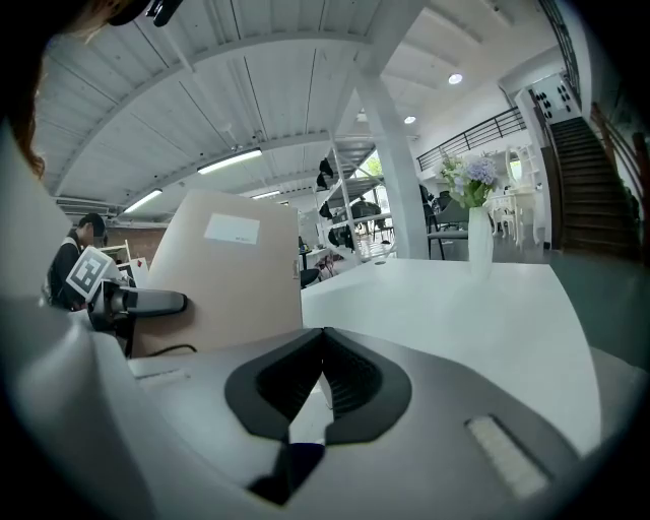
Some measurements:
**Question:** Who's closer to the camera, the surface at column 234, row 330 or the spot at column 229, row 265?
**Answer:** The nearer one is the surface at column 234, row 330.

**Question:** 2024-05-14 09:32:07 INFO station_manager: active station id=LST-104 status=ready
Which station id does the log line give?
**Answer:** LST-104

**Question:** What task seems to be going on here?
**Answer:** Unclear; gripper near a table

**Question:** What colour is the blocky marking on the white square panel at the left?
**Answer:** Black

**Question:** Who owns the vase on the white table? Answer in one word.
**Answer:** Unknown

